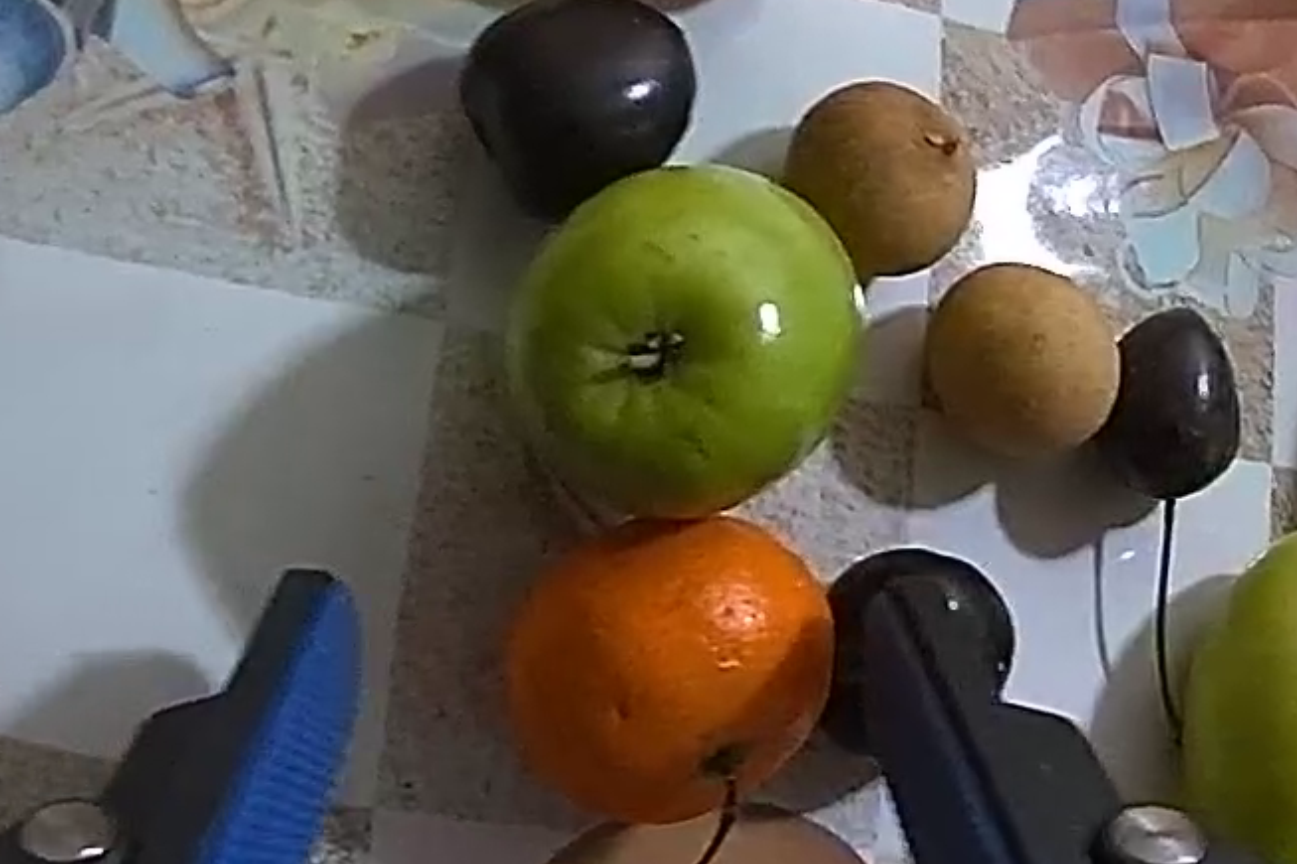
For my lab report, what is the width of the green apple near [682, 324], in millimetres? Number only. 37
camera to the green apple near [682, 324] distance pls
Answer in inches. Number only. 4.5
